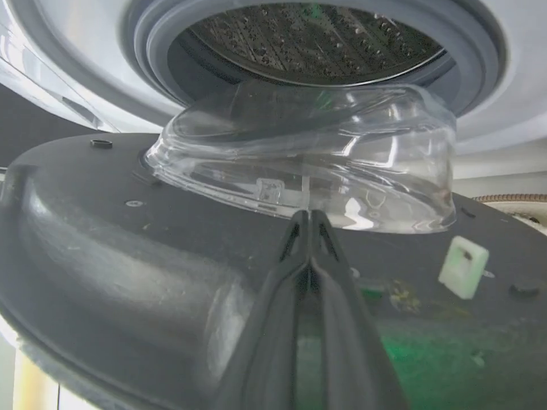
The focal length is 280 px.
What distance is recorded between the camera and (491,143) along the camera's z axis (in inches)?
12.50

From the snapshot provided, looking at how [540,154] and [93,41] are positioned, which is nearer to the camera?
[93,41]

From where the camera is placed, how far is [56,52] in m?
0.255

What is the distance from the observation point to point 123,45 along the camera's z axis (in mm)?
244

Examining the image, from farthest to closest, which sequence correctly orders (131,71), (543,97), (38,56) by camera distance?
(131,71), (38,56), (543,97)

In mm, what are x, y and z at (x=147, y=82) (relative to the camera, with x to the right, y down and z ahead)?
(-136, -133, 316)

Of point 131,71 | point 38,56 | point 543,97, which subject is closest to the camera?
point 543,97

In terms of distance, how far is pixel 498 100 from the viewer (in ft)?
0.759

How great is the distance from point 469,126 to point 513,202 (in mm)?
179

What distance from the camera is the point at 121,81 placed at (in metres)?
0.320

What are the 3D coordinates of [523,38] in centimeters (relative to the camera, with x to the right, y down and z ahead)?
(15.3, -10.3, 15.0)

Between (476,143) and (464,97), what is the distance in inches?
5.26

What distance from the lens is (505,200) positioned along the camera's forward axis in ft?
1.263

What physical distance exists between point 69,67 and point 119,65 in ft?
0.148

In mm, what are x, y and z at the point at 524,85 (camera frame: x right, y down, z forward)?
(200, -96, 198)

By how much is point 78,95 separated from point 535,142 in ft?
1.709

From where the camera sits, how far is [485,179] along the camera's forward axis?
0.479 m

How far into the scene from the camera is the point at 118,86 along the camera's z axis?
333 millimetres

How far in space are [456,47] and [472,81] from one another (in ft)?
0.187

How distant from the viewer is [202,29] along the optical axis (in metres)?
0.351

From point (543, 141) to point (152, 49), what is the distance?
39.8 centimetres

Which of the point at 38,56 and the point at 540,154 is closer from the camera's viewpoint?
the point at 38,56
